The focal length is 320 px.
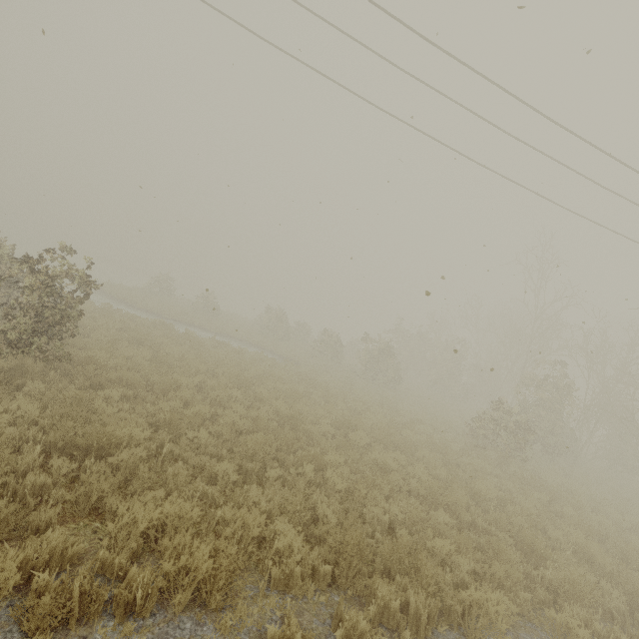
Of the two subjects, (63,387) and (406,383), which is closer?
(63,387)

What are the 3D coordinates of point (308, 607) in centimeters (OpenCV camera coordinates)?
(-15, 372, 412)

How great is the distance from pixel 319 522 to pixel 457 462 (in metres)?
8.19

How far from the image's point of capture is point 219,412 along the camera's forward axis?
8547 mm

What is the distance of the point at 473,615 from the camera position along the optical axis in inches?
175

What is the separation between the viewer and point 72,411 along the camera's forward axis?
6105mm

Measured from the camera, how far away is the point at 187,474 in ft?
18.8

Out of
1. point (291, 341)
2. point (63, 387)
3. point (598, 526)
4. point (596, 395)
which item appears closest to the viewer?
point (63, 387)

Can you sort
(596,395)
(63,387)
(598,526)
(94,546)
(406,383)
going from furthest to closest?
(406,383), (596,395), (598,526), (63,387), (94,546)

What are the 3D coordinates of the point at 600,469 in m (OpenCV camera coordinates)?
(15.81, 8.45, 17.97)

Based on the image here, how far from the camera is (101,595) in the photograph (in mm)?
3443

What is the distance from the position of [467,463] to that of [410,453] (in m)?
2.32

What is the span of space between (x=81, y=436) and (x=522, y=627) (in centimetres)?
781

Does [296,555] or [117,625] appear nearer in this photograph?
[117,625]

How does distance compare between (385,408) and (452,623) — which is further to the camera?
(385,408)

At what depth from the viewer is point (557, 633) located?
15.5 feet

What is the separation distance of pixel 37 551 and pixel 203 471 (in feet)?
9.24

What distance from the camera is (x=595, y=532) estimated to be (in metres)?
8.77

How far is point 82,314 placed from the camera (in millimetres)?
8586

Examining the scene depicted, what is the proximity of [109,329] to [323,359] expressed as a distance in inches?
556

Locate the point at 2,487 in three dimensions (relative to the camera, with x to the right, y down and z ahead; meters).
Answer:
(-4.33, 2.30, 4.36)

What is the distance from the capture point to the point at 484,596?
4.44 metres

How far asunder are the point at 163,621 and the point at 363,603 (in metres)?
2.66
